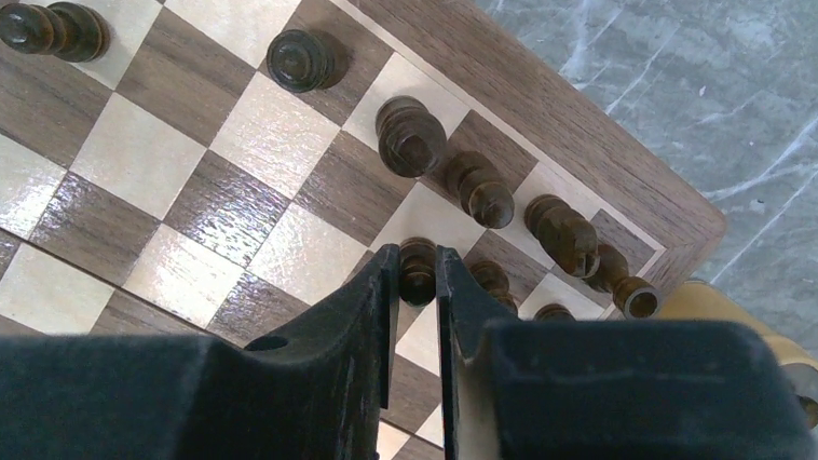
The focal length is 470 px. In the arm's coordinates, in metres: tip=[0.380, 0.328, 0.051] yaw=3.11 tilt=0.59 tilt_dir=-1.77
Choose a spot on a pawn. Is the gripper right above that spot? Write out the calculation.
Pawn: pixel (60, 30)
Where the gripper would land: (418, 257)
Offset right in the picture ≈ -0.090 m
Offset up in the picture ≈ 0.068 m
Picture right, in the arm's axes = (cos(yaw), sin(yaw)) = (cos(3.11), sin(3.11)) = (-1.000, 0.032)
Picture up, in the arm's axes = (-sin(yaw), cos(yaw)) = (-0.032, -1.000)
Move = offset right · picture right + offset up · picture up = -0.090 · (-1.000, 0.032) + 0.068 · (-0.032, -1.000) = (0.088, -0.071) m
Target = tip + move = (0.380, 0.328) + (0.088, -0.071) = (0.468, 0.257) m
Length of the move = √(0.088² + (-0.071)²) = 0.113 m
Lined up (within 0.02 m)? 0.113 ≥ 0.02, so no
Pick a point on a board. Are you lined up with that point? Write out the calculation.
Board: pixel (188, 198)
Where the gripper would land: (418, 257)
Offset right in the picture ≈ -0.074 m
Offset up in the picture ≈ 0.018 m
Picture right, in the arm's axes = (cos(yaw), sin(yaw)) = (cos(3.11), sin(3.11)) = (-1.000, 0.032)
Picture up, in the arm's axes = (-sin(yaw), cos(yaw)) = (-0.032, -1.000)
Move = offset right · picture right + offset up · picture up = -0.074 · (-1.000, 0.032) + 0.018 · (-0.032, -1.000) = (0.073, -0.020) m
Target = tip + move = (0.380, 0.328) + (0.073, -0.020) = (0.453, 0.308) m
Length of the move = √(0.073² + (-0.020)²) = 0.076 m
Lined up (within 0.02 m)? 0.076 ≥ 0.02, so no
